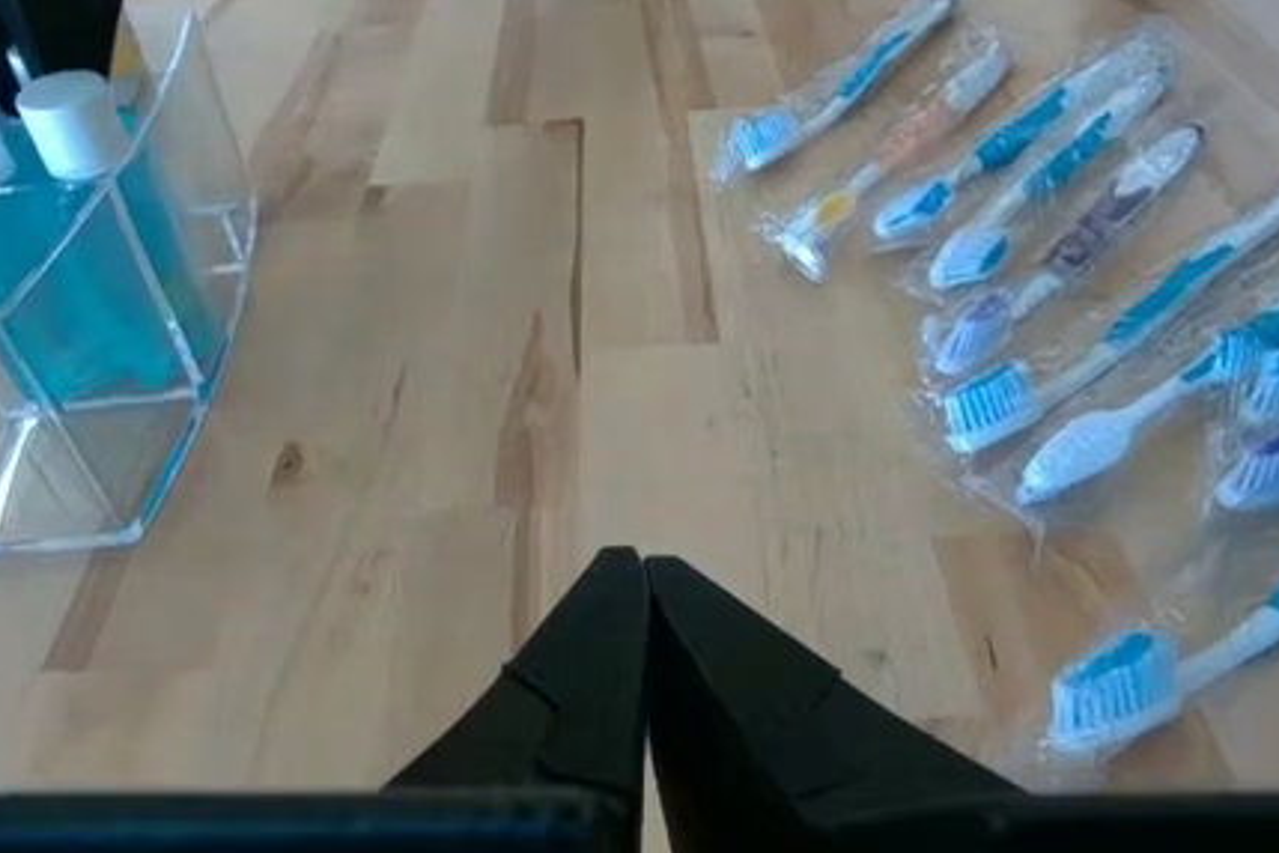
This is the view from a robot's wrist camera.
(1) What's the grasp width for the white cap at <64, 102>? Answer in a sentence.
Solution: In reality, the white cap at <64, 102> is 0.022 meters wide.
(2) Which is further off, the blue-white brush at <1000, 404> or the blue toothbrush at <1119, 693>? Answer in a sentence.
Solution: Seen from the camera, of the blue-white brush at <1000, 404> and the blue toothbrush at <1119, 693> the further one is the blue-white brush.
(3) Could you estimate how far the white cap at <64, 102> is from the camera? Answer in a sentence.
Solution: The white cap at <64, 102> appears at a camera distance of 0.248 meters.
